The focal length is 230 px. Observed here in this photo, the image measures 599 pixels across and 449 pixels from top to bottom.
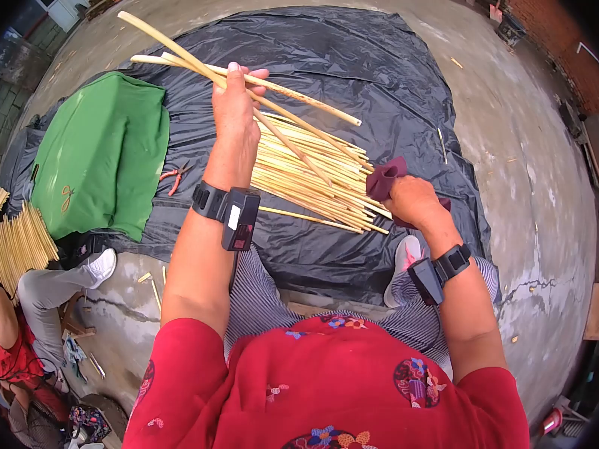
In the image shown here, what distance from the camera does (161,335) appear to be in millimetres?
197

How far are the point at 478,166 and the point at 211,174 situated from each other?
1.18 metres

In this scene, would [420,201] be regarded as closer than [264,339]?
No

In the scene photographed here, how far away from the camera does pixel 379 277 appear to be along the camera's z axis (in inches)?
29.78

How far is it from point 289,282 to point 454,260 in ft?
1.88

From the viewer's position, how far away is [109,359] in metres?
0.70

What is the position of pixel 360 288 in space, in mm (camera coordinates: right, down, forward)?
(207, 216, 746)

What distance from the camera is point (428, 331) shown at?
0.34 metres

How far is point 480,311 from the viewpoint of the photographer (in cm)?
23.6

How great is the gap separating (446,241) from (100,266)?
1158 millimetres

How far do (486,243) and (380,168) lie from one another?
83.6 centimetres

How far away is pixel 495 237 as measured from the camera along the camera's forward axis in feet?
2.65

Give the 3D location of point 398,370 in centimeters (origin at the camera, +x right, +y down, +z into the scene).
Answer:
(11.5, 16.6, 20.7)

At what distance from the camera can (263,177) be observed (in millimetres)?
773

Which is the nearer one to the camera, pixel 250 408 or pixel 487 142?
pixel 250 408

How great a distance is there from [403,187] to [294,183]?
1.586 ft

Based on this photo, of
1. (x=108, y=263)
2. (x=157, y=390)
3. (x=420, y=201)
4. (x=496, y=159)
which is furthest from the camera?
(x=496, y=159)

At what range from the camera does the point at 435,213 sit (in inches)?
11.42

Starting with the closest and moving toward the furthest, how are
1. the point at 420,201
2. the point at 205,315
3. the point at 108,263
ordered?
the point at 205,315 < the point at 420,201 < the point at 108,263

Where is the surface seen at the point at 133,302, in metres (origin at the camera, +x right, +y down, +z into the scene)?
(-0.703, 0.323, 0.751)

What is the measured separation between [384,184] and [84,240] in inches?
48.64

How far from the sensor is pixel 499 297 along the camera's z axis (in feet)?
2.50

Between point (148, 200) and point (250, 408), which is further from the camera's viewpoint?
point (148, 200)
